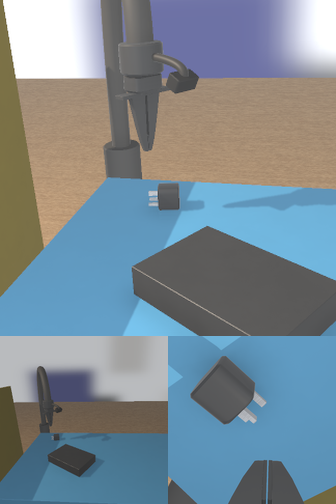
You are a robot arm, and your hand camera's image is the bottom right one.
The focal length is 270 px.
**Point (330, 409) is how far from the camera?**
Roughly 10.3 inches

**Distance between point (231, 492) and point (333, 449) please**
Roughly 5.0 inches

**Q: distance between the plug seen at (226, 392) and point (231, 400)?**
Roughly 0.3 inches

